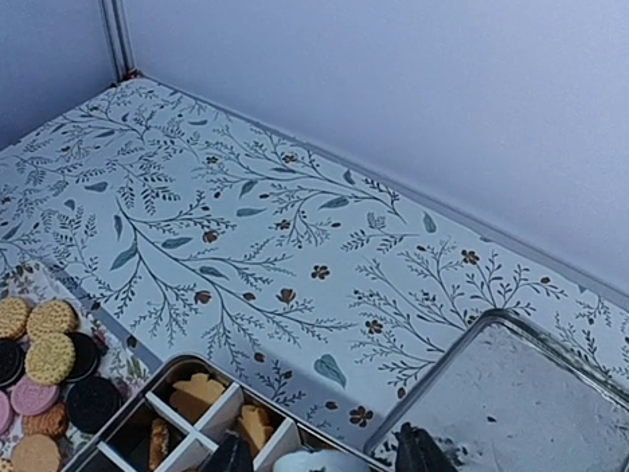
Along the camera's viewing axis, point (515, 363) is 34 centimetres out.
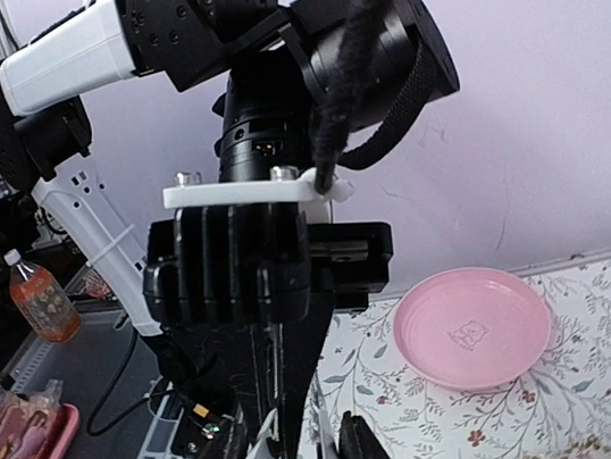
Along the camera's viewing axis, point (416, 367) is 41 centimetres out.
